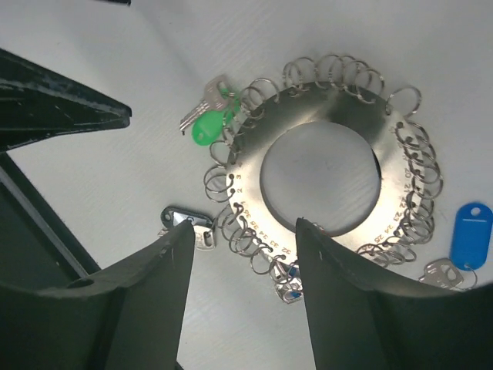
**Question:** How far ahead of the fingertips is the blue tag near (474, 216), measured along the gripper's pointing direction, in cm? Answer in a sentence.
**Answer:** Along the gripper's pointing direction, the blue tag near (474, 216) lies ahead of the fingertips by 3.3 cm.

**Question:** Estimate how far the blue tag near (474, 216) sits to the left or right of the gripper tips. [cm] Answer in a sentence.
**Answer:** The left/right displacement of the blue tag near (474, 216) relative to the tool tip is 15.5 cm to the right.

